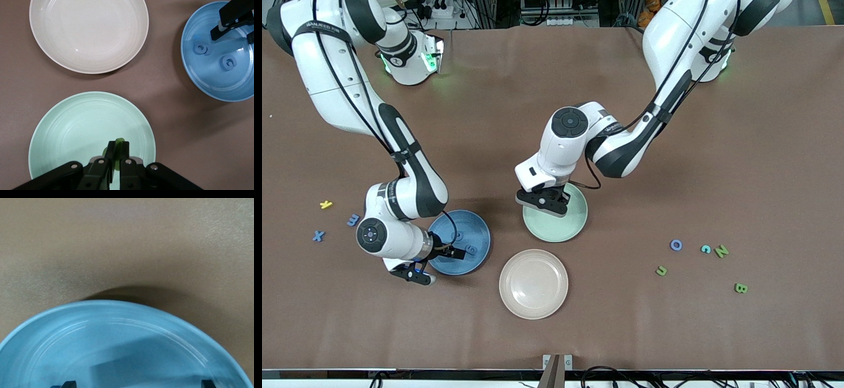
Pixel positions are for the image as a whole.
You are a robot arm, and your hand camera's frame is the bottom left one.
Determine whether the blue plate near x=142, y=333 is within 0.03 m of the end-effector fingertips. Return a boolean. False
